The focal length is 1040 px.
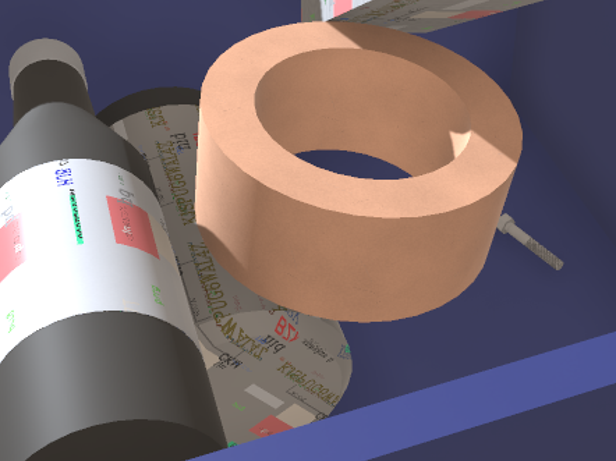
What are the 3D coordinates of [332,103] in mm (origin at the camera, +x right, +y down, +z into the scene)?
(10, -49, 404)

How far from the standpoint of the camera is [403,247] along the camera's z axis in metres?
0.330

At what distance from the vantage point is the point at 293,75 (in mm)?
386

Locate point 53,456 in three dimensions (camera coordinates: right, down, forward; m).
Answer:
(-0.060, 0.053, 0.244)

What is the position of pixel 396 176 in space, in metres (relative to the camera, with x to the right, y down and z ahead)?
(0.045, -0.027, 0.521)

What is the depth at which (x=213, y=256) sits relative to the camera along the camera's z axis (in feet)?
1.203

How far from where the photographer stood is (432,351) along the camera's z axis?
1.449 feet

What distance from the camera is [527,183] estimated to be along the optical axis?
20.13 inches

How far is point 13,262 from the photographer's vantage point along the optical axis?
0.299 m

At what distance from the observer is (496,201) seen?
0.344 meters

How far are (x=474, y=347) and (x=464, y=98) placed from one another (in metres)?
0.121

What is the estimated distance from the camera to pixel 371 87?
0.399 meters

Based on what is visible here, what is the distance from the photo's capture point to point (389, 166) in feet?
1.727
